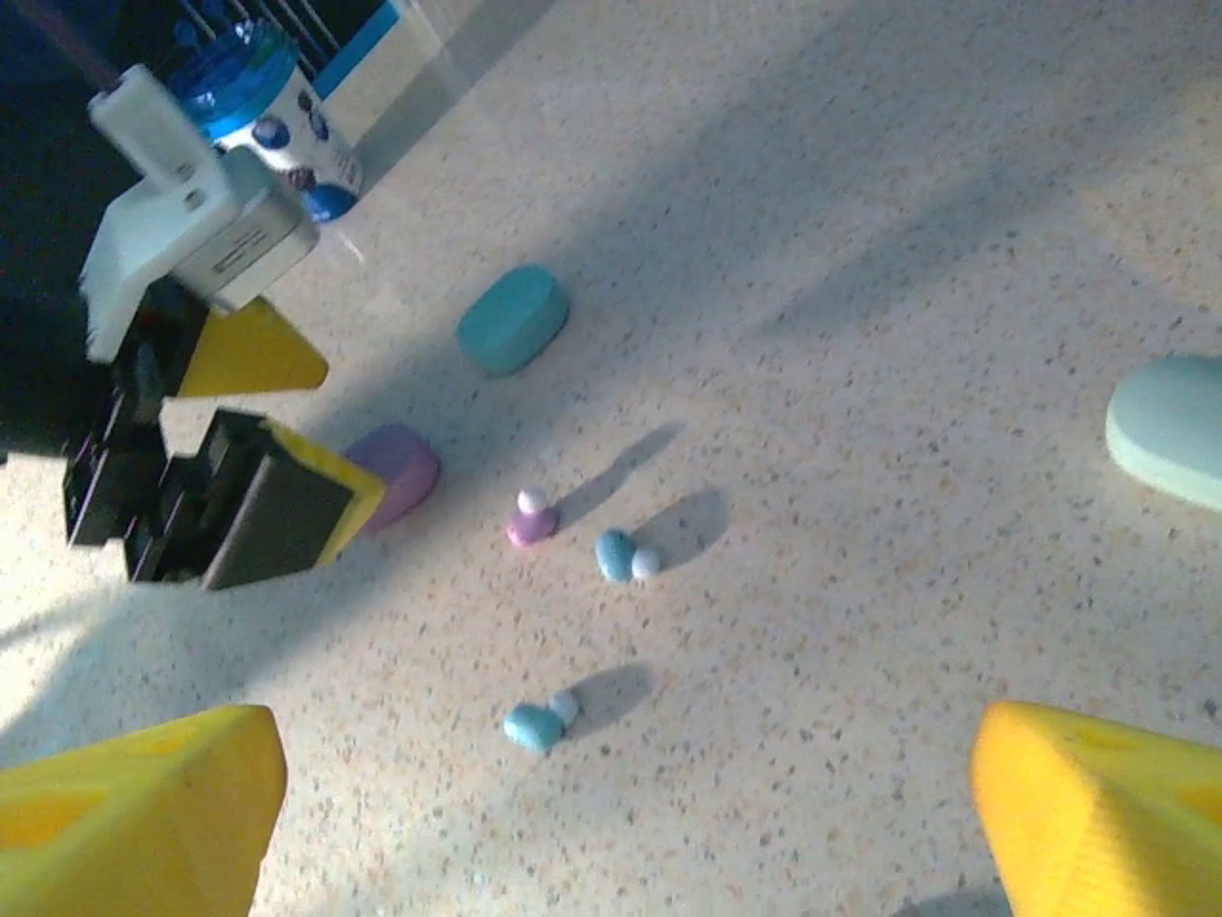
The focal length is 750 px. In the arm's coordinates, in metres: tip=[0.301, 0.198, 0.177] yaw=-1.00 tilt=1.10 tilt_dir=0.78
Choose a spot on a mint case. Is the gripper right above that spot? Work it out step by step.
Mint case: at (1169, 430)
Going straight down, the gripper lands at: (833, 877)
Gap right in the image ≈ 0.122 m
Gap up in the image ≈ 0.110 m
Image right, in the arm's axes = (cos(yaw), sin(yaw)) = (cos(-1.00), sin(-1.00)) = (0.540, -0.841)
Image up, in the arm's axes = (-sin(yaw), cos(yaw)) = (0.841, 0.540)
Move = gap right · image right + gap up · image up = 0.122 · (0.540, -0.841) + 0.110 · (0.841, 0.540) = (0.158, -0.043) m
Target = tip + move = (0.301, 0.198) + (0.158, -0.043) = (0.459, 0.155) m
Distance to move = √(0.158² + (-0.043)²) = 0.164 m
Lined up (within 0.02 m)? 0.164 ≥ 0.02, so no
